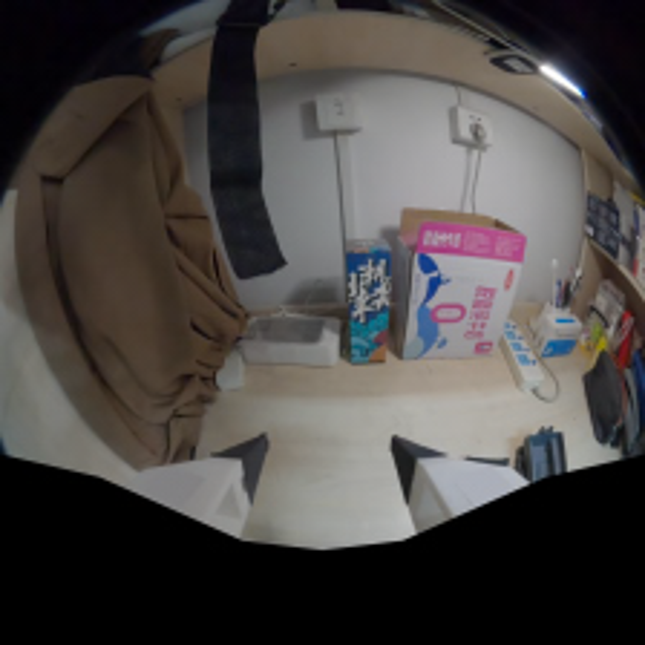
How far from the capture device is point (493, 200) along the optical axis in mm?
434

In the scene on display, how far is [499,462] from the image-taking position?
10.34 inches

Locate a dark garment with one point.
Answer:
(240, 145)

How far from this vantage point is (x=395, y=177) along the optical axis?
45.1cm

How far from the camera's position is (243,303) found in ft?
2.200

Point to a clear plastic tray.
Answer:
(289,338)

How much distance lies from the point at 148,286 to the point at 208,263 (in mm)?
147

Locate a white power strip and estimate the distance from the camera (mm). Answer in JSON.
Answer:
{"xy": [528, 361], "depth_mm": 392}

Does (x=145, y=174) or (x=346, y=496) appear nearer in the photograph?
(x=145, y=174)

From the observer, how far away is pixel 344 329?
59.2 cm

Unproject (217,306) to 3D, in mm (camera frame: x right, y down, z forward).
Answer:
(-181, -30, 407)

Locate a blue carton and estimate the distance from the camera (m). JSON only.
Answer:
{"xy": [370, 303], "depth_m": 0.413}

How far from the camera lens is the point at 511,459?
0.889 ft

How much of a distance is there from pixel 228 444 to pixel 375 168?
0.598m

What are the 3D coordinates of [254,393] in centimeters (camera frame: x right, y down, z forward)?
(-13.0, 13.2, 45.9)

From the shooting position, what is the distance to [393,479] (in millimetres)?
299

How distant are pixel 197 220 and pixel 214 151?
0.657ft

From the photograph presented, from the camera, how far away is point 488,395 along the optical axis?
1.268ft

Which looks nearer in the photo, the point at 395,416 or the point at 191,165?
the point at 395,416

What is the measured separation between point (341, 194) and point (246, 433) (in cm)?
50.4

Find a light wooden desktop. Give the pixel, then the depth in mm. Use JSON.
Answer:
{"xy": [361, 410], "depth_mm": 408}

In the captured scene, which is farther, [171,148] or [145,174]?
[171,148]
